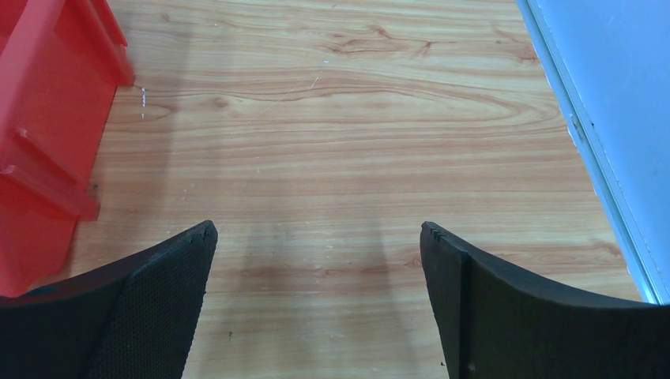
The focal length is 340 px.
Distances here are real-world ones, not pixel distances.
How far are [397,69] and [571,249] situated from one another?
6.83 inches

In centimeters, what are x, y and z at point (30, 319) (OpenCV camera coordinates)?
(-5.1, 2.2, 5.7)

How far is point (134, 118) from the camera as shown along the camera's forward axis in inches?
8.17

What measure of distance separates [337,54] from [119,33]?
0.141 metres

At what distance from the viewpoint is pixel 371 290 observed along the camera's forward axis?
190 mm

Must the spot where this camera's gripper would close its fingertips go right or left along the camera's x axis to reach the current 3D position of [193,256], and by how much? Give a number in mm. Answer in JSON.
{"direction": "left", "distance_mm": 45}

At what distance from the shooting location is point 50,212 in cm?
15.0

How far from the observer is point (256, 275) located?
183mm

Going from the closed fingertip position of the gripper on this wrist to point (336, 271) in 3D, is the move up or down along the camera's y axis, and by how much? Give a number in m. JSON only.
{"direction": "down", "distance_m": 0.027}

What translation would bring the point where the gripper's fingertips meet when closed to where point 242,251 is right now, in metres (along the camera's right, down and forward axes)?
(-0.043, 0.016, 0.038)

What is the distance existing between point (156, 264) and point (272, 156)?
123 millimetres

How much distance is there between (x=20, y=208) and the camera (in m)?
0.130

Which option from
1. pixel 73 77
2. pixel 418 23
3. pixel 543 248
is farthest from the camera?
pixel 418 23

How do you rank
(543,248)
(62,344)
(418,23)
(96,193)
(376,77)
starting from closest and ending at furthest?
(62,344), (96,193), (543,248), (376,77), (418,23)

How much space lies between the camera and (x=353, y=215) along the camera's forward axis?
0.206m

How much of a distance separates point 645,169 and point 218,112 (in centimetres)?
35.1

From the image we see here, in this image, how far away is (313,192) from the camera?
0.207 meters

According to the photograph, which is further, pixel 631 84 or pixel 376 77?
pixel 631 84

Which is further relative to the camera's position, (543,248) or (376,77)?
(376,77)

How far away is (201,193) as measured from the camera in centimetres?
19.6

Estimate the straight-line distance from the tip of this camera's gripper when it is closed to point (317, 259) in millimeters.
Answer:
48

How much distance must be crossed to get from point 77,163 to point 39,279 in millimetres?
58

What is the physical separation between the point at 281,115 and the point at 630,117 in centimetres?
30.9

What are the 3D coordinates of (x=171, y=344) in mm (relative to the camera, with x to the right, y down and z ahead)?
(-51, 50, 107)

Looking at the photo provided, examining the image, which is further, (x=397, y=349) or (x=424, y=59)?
(x=424, y=59)

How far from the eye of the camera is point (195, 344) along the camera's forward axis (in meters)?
0.166

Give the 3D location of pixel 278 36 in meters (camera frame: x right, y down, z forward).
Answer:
(-0.040, -0.112, 0.251)
